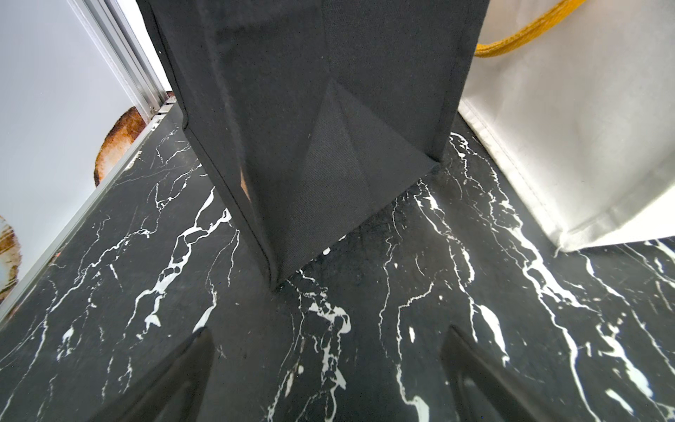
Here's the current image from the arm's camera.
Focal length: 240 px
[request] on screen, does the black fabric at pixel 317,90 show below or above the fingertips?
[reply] above
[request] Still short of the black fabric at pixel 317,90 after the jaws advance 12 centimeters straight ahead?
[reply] no
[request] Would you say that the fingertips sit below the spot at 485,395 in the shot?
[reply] no
